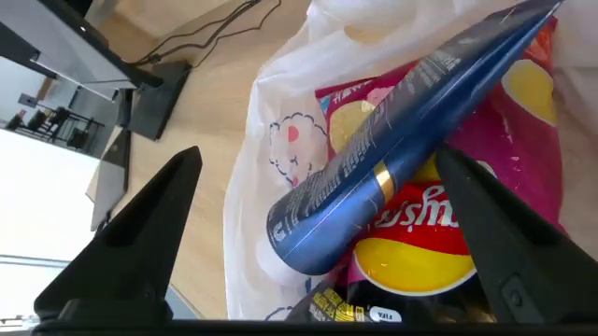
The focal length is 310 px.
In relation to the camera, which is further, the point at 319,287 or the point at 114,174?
the point at 114,174

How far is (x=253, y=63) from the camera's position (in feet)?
1.603

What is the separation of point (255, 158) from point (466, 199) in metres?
0.147

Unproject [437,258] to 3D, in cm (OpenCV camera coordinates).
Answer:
(5.8, 3.8, 12.8)

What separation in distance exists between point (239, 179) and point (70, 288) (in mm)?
149

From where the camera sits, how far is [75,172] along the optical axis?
2.841m

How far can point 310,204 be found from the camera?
0.163 metres

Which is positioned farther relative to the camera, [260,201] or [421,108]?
[260,201]

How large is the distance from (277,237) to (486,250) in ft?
0.364

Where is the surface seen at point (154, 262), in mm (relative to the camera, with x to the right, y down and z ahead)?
(-39, 25, 81)

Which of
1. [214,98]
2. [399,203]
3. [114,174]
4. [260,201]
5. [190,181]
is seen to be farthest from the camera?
[114,174]

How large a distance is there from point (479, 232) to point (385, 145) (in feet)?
0.185

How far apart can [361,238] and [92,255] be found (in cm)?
12.0

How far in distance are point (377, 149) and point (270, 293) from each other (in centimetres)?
11.2

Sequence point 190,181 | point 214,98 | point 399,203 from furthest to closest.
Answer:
1. point 214,98
2. point 399,203
3. point 190,181

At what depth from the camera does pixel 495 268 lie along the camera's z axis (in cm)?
8.4

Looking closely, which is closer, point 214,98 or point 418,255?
point 418,255

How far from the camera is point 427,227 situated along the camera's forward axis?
0.132 meters

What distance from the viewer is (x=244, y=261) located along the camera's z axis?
0.193m

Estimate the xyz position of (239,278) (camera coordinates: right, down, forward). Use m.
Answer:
(-0.037, 0.069, 0.190)

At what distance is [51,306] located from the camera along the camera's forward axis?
0.060 metres

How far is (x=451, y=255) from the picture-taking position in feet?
0.409

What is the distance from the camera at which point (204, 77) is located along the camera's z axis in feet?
1.967
